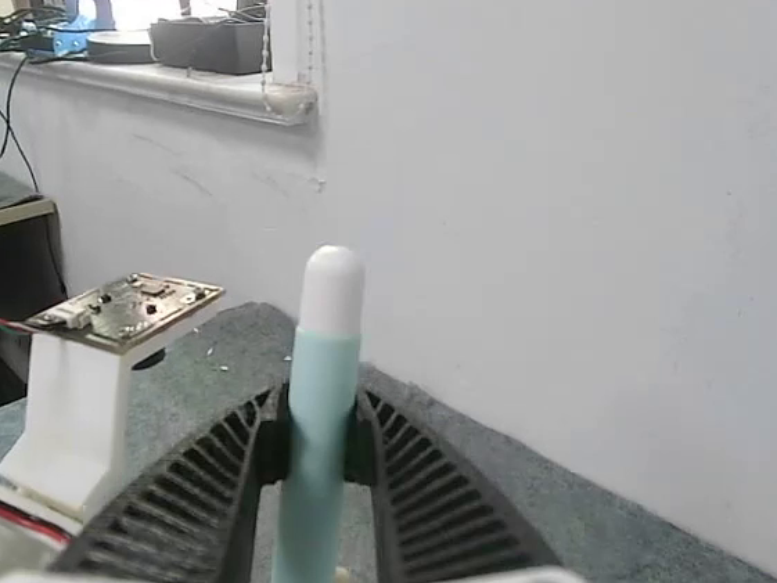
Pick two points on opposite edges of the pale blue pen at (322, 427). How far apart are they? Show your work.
Actual span ≈ 1.0 cm
Edge pixels: (293, 424), (345, 430)
Span in the image = √((345 - 293)² + (430 - 424)²) = 52 px
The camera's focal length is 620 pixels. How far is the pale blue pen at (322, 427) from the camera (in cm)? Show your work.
Distance from the camera = focal length · actual span / span in the image = 620 · 1.0 / 52 = 11.9 cm
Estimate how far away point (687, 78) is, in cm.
38.2
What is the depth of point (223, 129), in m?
0.732
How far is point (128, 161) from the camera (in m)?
0.924
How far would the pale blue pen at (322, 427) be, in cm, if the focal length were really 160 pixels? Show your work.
Distance from the camera = focal length · actual span / span in the image = 160 · 1.0 / 52 = 3.1 cm
